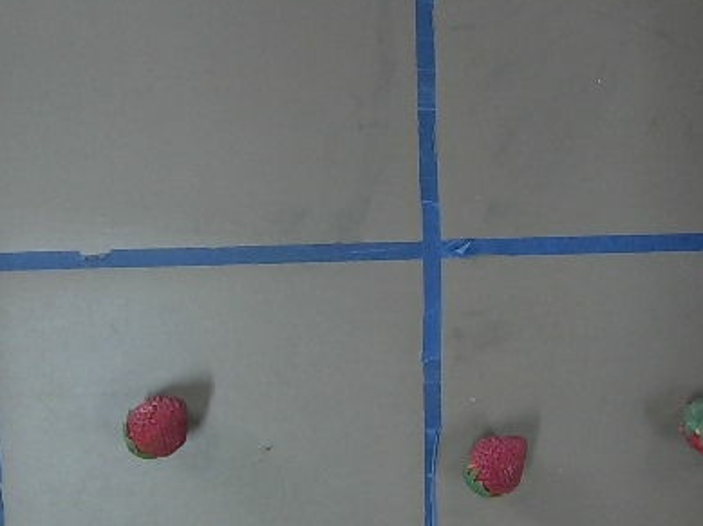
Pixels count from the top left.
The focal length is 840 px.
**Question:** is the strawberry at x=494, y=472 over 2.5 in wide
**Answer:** nope

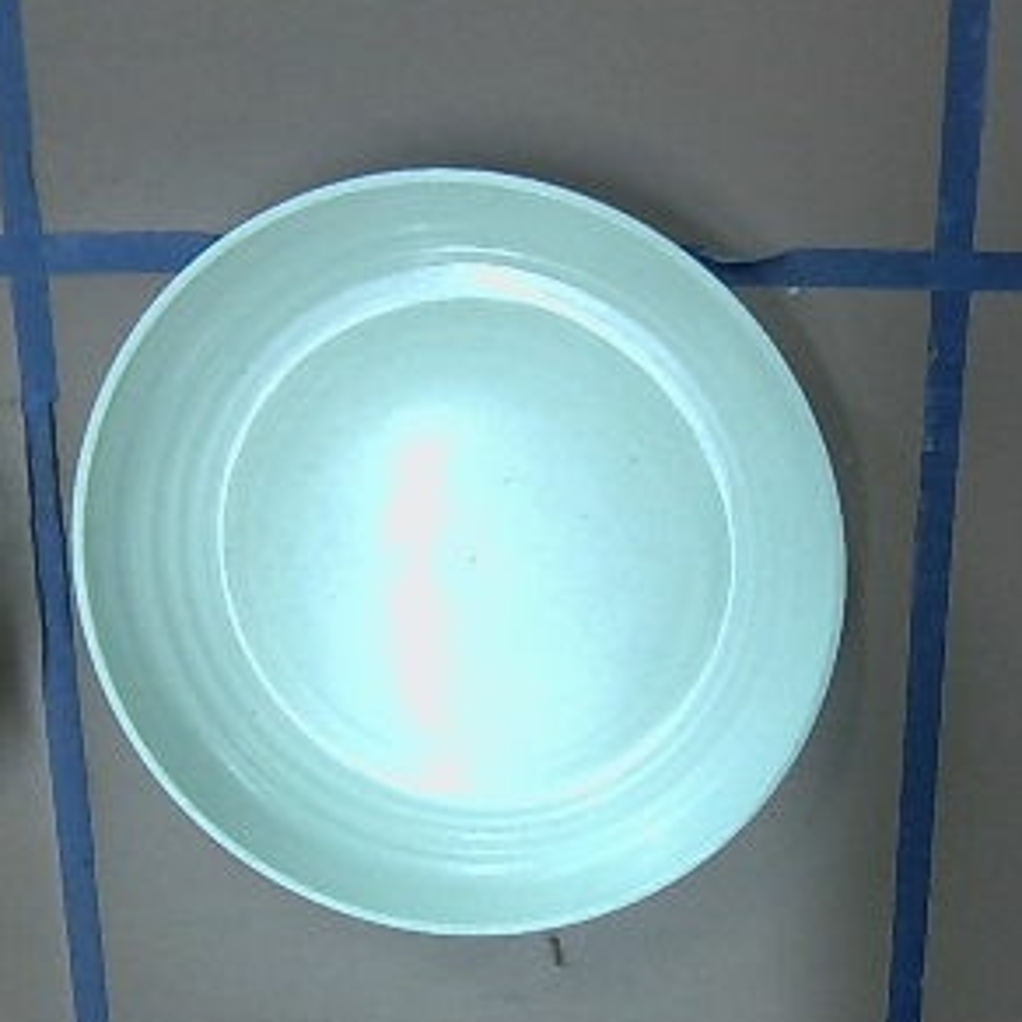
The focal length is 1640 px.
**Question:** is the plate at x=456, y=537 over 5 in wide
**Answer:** yep

